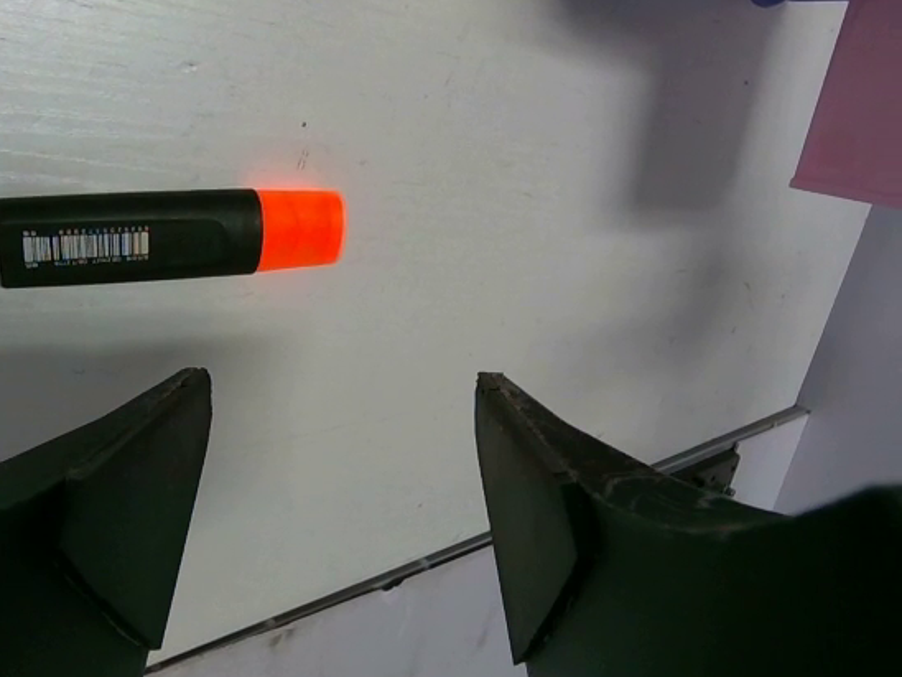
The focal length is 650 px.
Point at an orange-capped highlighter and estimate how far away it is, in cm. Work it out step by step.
Position in the image: (84, 239)
Endpoints: (167, 192), (171, 277)
Size in the image = sqrt((171 - 167)^2 + (277 - 192)^2) = 85 px
True size ≈ 2.5 cm
Depth = focal length * true size / size in the image = 650 * 2.5 / 85 = 19.1 cm
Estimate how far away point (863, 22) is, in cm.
24.3
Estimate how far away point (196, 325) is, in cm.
21.7
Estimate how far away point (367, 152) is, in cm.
23.6
